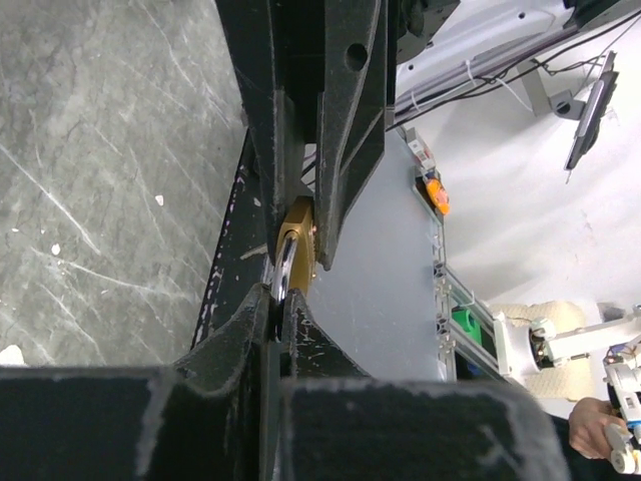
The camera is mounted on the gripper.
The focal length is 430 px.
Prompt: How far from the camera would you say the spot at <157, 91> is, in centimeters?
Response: 42.4 centimeters

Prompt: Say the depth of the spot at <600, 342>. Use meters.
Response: 0.941 meters

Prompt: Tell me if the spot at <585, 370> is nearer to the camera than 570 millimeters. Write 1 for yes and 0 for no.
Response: 0

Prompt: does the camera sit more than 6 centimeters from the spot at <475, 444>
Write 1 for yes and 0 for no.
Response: 0

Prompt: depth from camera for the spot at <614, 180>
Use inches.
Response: 51.9 inches

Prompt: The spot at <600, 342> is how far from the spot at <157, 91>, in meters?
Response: 0.987 meters

